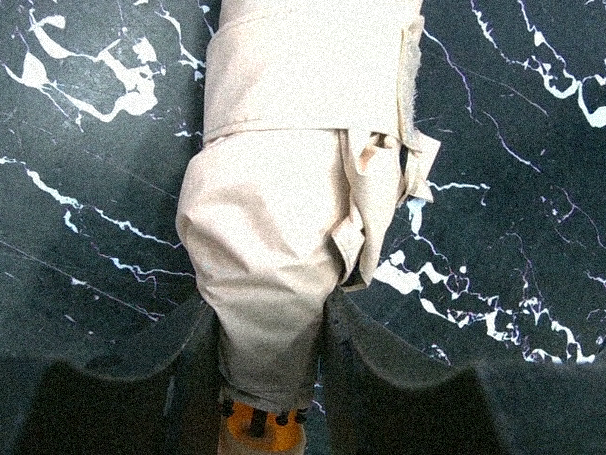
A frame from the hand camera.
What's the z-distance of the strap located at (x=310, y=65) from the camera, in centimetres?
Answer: 10.4 centimeters
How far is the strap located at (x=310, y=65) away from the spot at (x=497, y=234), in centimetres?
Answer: 15.9 centimeters
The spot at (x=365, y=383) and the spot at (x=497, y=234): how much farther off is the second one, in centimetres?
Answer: 15.3 centimeters
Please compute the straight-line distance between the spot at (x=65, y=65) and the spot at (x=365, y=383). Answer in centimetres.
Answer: 12.5 centimeters
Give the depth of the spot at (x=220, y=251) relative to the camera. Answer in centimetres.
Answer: 10.8 centimeters
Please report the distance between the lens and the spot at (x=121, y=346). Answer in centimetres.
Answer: 8.0 centimeters
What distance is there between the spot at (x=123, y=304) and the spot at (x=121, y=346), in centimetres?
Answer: 6.4 centimeters
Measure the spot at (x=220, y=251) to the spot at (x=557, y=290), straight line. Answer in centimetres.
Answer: 22.6 centimeters
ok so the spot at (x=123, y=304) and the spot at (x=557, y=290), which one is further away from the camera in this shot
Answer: the spot at (x=557, y=290)
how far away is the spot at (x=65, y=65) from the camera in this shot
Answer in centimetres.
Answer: 12.1 centimeters
